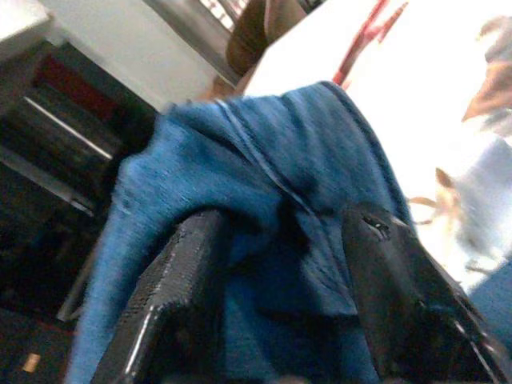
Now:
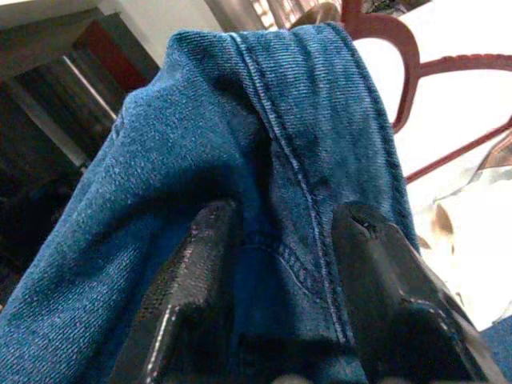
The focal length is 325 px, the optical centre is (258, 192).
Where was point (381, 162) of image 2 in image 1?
moved
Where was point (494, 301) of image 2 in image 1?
[502, 239]
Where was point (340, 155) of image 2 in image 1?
moved
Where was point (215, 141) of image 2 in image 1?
moved
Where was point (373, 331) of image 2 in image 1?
on the gripper
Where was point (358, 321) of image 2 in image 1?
on the gripper
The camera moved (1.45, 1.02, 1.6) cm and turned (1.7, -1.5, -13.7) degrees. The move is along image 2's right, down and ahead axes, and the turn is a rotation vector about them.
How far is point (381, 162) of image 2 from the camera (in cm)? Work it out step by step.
Match in image 1: it moved, so can't triangulate
Depth by eye ≈ 10.0 cm
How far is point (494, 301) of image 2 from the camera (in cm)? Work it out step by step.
Match in image 1: (502, 239)
Lens distortion: small
Without the rotation = (502, 239) rotated by (-1.7, 1.5, 13.7) degrees = (497, 309)
Disparity in y = 309 - 301 = 8 px, too small to triangulate
Depth by eye ≈ 18.9 cm
